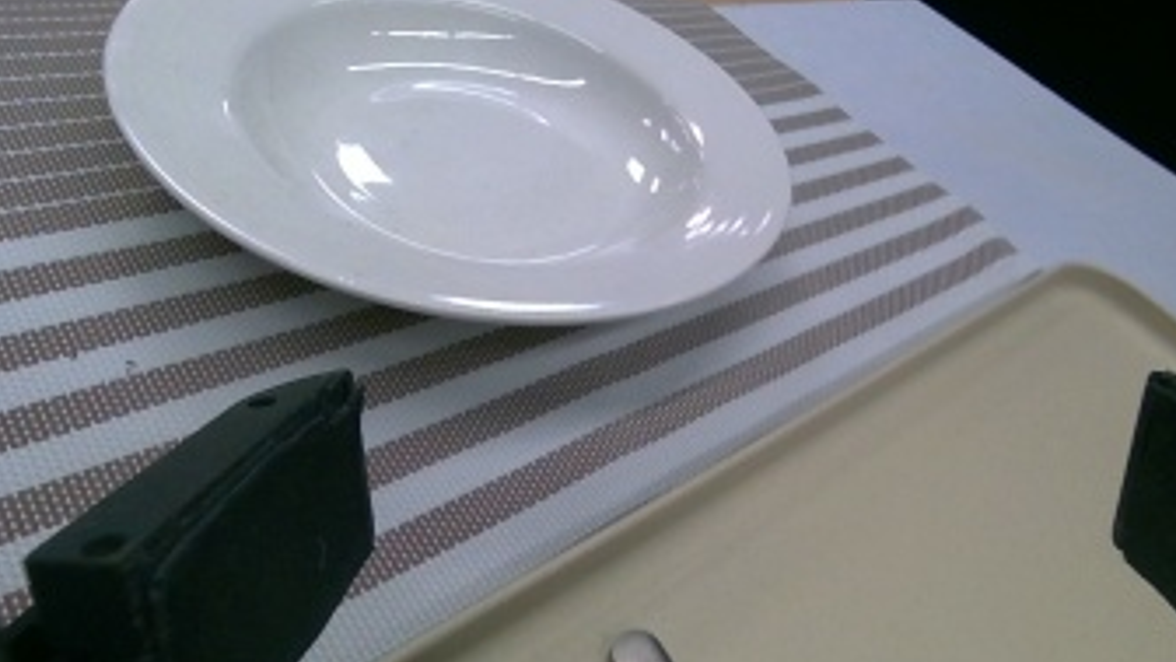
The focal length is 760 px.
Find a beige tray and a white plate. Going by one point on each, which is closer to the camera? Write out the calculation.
Beige tray: at (932, 653), depth ≈ 19.9 cm
White plate: at (442, 131), depth ≈ 27.7 cm
Comparison: 19.9 < 27.7
Closer: beige tray
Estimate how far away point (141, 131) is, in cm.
19.0
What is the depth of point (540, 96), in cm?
30.7
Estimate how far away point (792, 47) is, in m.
0.448
